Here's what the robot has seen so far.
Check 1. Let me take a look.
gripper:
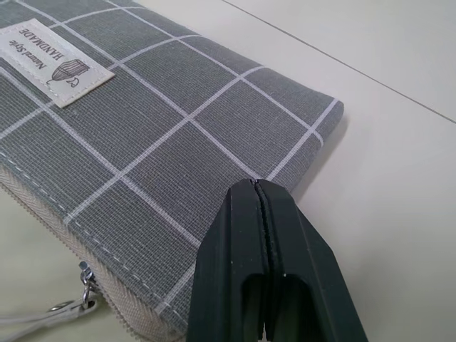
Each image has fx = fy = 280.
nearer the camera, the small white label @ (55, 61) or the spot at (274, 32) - the small white label @ (55, 61)
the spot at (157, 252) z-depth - 3.4 in
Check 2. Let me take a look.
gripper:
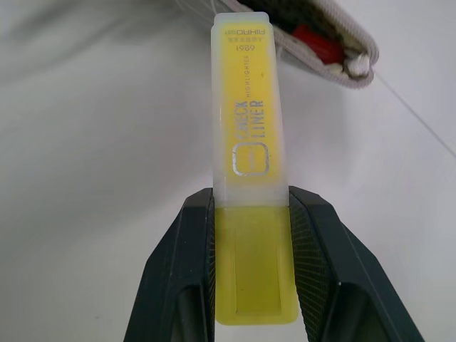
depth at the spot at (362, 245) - 2.5 in
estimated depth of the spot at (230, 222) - 3.3 in
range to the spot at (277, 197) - 3.4 in
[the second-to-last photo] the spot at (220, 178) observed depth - 4.2 in
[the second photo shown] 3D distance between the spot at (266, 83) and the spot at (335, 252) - 2.5 in
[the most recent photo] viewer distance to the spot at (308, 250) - 2.7 in
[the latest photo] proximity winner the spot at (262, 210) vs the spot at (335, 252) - the spot at (335, 252)
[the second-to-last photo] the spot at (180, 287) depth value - 3.2 in
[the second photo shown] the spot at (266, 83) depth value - 4.0 in
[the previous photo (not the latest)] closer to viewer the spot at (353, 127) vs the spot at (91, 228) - the spot at (91, 228)
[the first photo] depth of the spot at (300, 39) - 8.4 in
